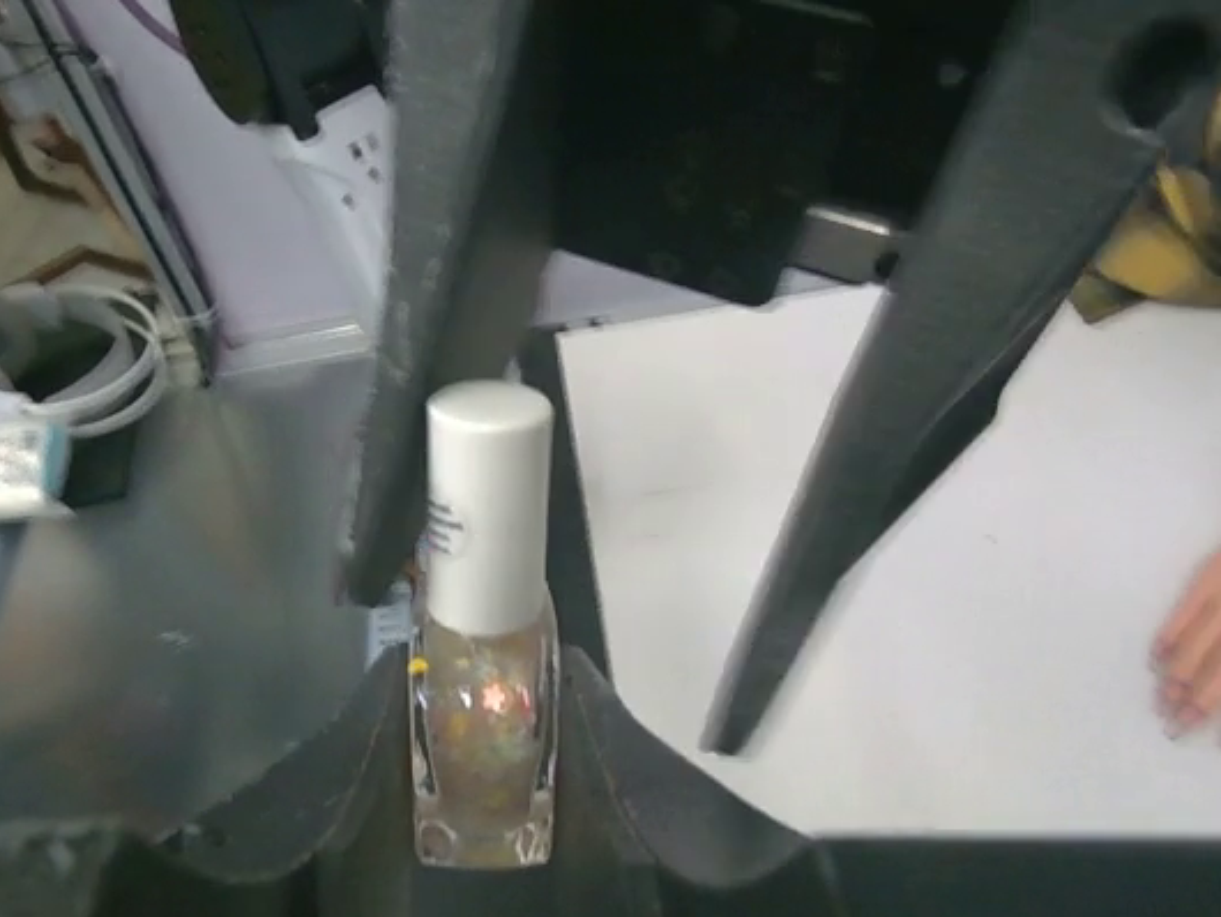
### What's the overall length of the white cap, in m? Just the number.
0.033

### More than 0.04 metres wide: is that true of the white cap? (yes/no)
No

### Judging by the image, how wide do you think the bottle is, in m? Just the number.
0.019

